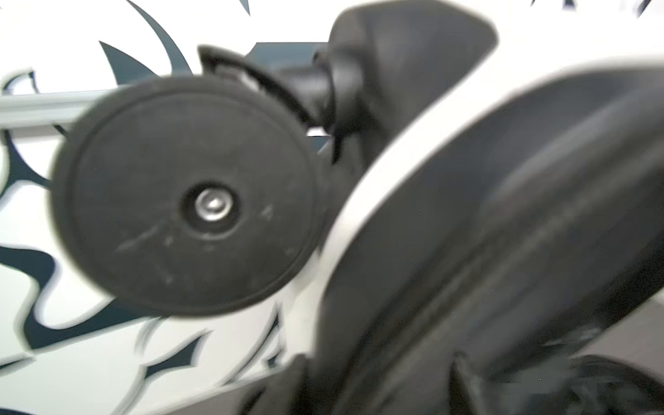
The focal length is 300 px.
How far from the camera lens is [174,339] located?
498mm

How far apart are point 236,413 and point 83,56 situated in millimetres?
466

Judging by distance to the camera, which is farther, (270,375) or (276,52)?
(270,375)

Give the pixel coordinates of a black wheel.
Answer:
[183,194]

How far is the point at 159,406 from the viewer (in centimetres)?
50.0

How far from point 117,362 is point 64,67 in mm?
370

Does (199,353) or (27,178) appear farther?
(199,353)

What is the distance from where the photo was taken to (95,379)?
48.1cm

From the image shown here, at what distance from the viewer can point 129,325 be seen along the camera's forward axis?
47.8 centimetres

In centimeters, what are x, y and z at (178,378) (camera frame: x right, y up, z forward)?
(-23.3, -24.8, 51.2)

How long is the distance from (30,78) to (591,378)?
0.699 metres

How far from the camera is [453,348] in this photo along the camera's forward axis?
9.6cm

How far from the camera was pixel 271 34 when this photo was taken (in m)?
0.422

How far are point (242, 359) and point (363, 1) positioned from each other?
565 mm

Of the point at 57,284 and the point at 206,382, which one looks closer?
the point at 57,284

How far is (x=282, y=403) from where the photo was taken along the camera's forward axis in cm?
7.4

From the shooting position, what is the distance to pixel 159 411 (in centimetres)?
48.6

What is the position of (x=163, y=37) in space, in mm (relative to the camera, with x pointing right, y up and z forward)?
(-204, 197, 400)
